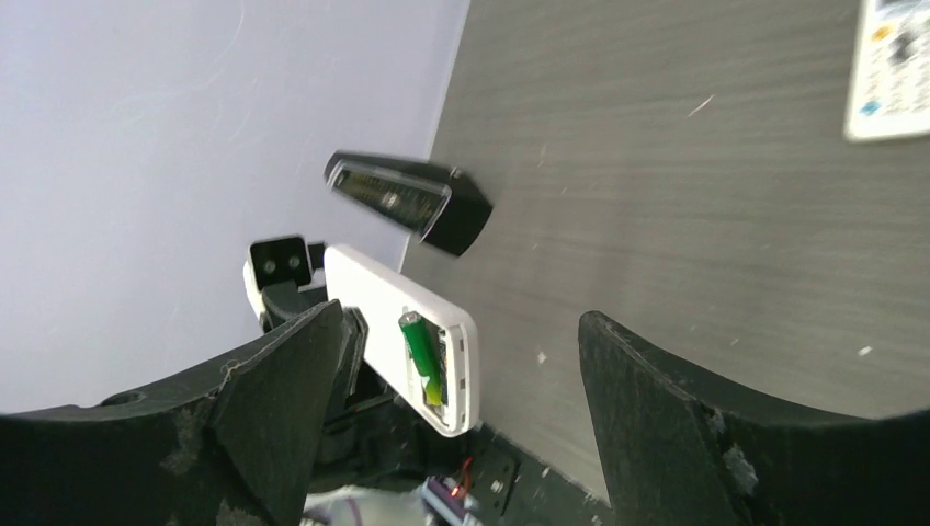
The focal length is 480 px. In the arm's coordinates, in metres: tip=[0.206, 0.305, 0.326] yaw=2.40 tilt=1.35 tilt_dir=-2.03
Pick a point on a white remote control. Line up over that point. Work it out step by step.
White remote control: pixel (889, 84)
Spot straight below the gripper: (800, 378)
Error right in the picture ≈ 0.094 m
Error up in the picture ≈ 0.183 m
Picture right, in the arm's axes = (cos(yaw), sin(yaw)) = (cos(2.40), sin(2.40)) = (-0.737, 0.675)
Picture up, in the arm's axes = (-sin(yaw), cos(yaw)) = (-0.675, -0.737)
Move = error right × picture right + error up × picture up = 0.094 × (-0.737, 0.675) + 0.183 × (-0.675, -0.737) = (-0.193, -0.071) m
Target = tip + move = (0.206, 0.305) + (-0.193, -0.071) = (0.013, 0.234) m
Distance to move = √((-0.193)² + (-0.071)²) = 0.206 m
Lined up already (within 0.02 m)? 0.206 ≥ 0.02, so no
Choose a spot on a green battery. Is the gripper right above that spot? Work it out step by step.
Green battery: pixel (411, 322)
Spot straight below the gripper: (800, 378)
Error right in the picture ≈ -0.041 m
Error up in the picture ≈ 0.006 m
Picture right, in the arm's axes = (cos(yaw), sin(yaw)) = (cos(2.40), sin(2.40)) = (-0.737, 0.675)
Picture up, in the arm's axes = (-sin(yaw), cos(yaw)) = (-0.675, -0.737)
Move = error right × picture right + error up × picture up = -0.041 × (-0.737, 0.675) + 0.006 × (-0.675, -0.737) = (0.026, -0.032) m
Target = tip + move = (0.206, 0.305) + (0.026, -0.032) = (0.232, 0.273) m
Distance to move = √(0.026² + (-0.032)²) = 0.041 m
Lined up (within 0.02 m)? 0.041 ≥ 0.02, so no
